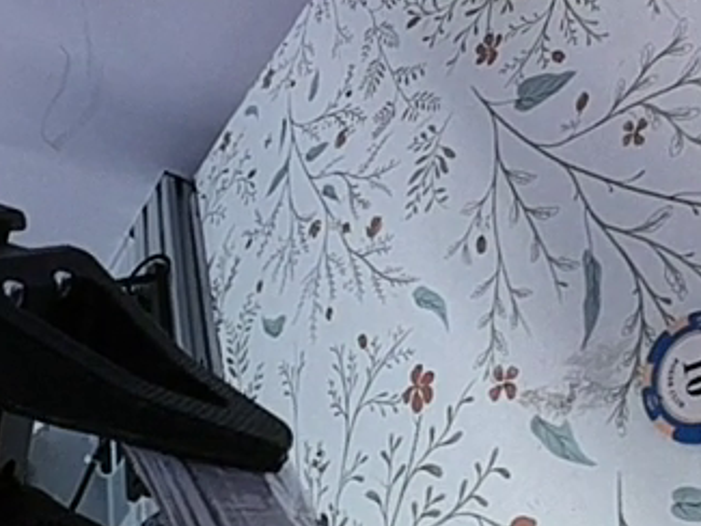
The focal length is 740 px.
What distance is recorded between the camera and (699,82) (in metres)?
0.233

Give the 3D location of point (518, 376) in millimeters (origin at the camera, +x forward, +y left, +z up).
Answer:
(259, -61, -40)

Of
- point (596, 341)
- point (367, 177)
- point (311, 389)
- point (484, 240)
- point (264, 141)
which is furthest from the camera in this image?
point (264, 141)

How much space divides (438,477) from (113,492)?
1.108 feet

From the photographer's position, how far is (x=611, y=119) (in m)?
0.262

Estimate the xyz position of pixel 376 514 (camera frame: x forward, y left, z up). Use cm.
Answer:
(29.1, -1.2, -10.3)

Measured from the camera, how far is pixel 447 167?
13.25 inches

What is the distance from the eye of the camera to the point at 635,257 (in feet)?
0.771

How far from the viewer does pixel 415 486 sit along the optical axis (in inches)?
11.03

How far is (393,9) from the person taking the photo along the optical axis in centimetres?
42.8

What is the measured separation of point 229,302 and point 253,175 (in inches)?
3.74

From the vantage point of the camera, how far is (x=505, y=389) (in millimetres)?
262

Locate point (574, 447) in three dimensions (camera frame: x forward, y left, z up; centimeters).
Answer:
(22.9, -7.4, -5.9)

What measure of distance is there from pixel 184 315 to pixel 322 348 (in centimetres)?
17.7

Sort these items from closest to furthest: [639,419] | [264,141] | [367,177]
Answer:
[639,419] → [367,177] → [264,141]

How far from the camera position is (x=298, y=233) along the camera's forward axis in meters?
0.428

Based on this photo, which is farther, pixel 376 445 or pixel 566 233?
pixel 376 445

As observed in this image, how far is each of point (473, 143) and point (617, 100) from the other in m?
0.079

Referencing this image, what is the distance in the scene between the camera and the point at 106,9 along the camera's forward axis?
22.33 inches

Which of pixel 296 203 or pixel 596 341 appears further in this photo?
pixel 296 203

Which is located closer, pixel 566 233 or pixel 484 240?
pixel 566 233

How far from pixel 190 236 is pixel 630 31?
1.309ft

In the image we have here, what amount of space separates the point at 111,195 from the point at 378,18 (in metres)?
0.360
